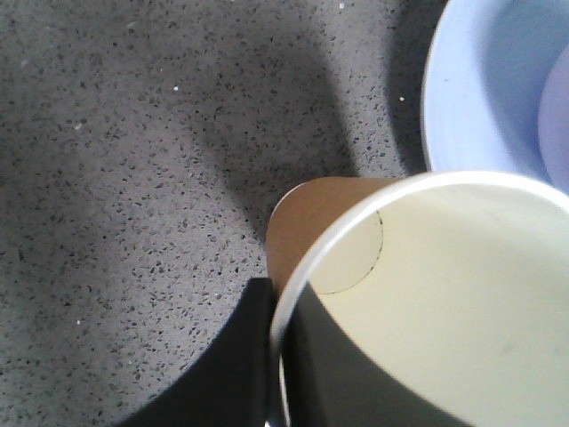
Which one is farther, camera-wise: pixel [125, 187] or pixel [338, 406]?
pixel [125, 187]
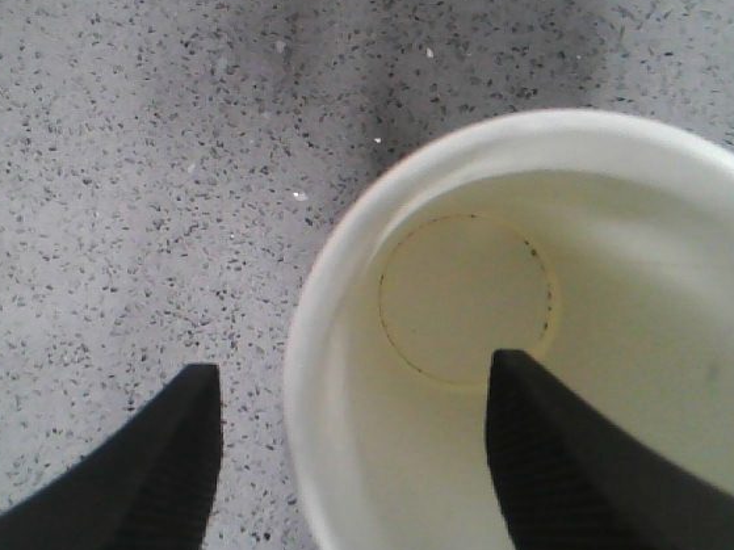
Which one is farther, camera-wise: pixel [243, 135] or pixel [625, 282]?
pixel [243, 135]
